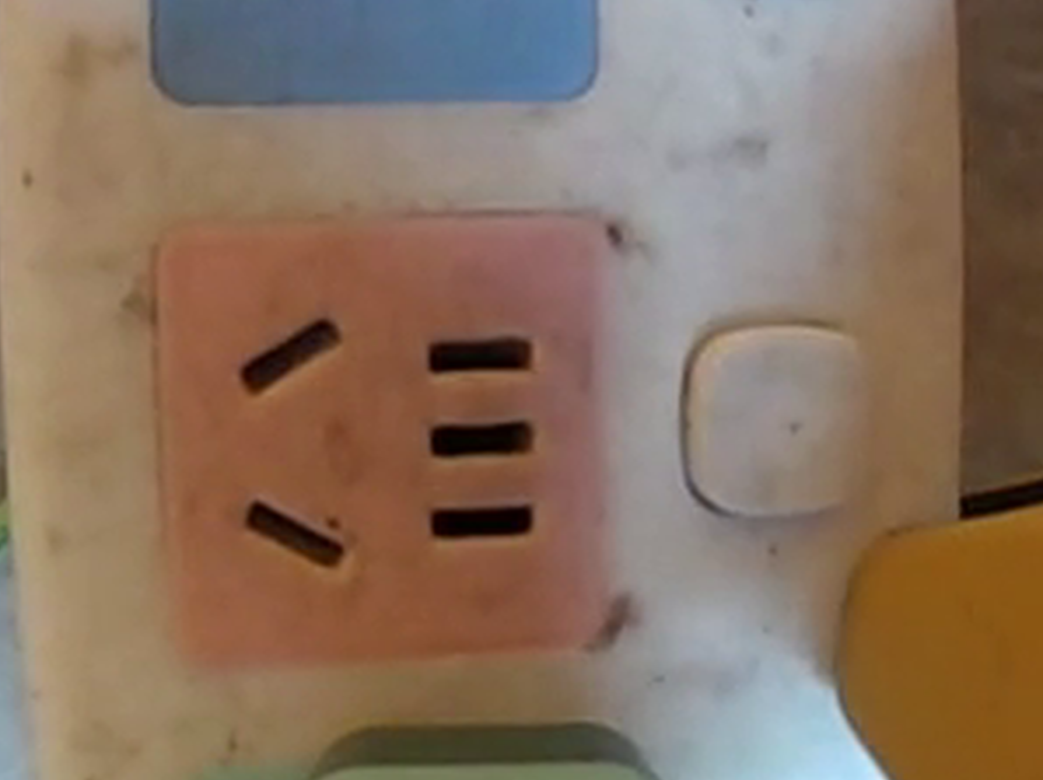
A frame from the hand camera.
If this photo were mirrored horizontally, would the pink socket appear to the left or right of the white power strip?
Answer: right
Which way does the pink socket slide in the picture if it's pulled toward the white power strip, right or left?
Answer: right
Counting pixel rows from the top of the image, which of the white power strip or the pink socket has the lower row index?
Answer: the white power strip
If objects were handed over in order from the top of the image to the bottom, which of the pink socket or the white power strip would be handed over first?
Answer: the white power strip
